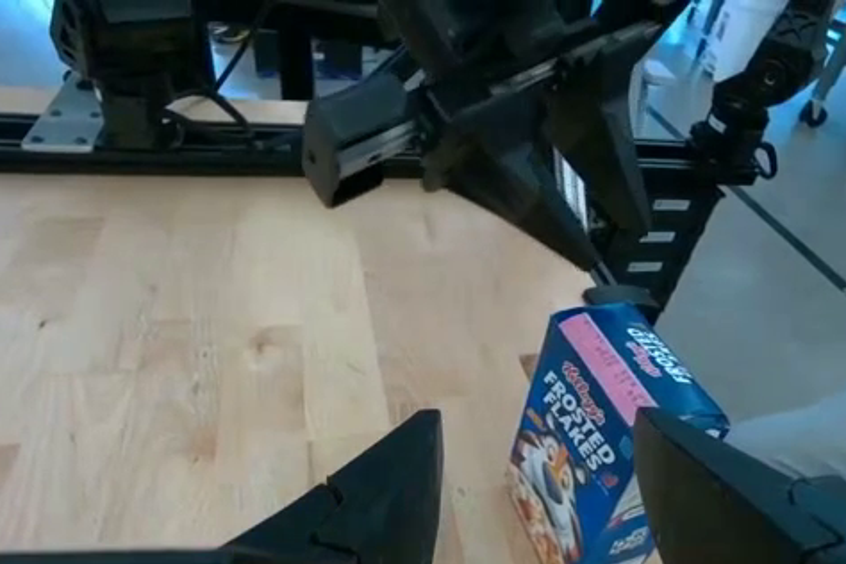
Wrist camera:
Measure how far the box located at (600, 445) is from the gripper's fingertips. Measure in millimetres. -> Distance is 117 millimetres.
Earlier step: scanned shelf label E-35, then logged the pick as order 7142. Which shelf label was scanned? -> The scanned shelf label was E-35.
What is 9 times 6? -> 54
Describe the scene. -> A blue Kellogg's Frosted Flakes box with a pink strip on it stands near the right edge of a wooden work surface. Black gripper jaws reach in from the bottom, and another black robot arm hangs above the box. More black equipment and a grey floor are visible in the background.
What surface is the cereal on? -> A light wooden tabletop.
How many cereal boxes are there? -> There is one cereal box.
